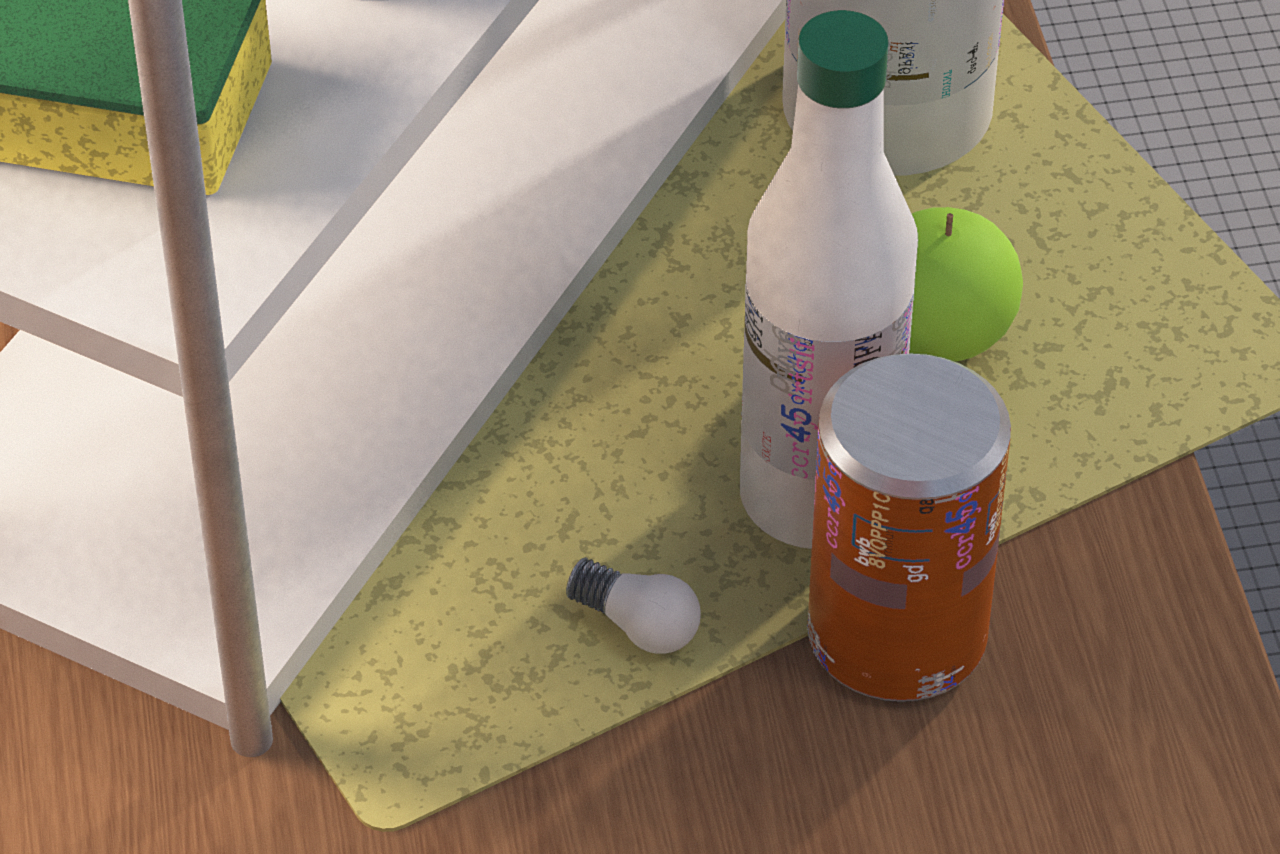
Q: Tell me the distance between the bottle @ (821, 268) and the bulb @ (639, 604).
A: 0.5 feet
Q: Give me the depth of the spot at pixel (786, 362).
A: 4.4 feet
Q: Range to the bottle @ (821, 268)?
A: 4.2 feet
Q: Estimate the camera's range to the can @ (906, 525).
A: 4.2 feet
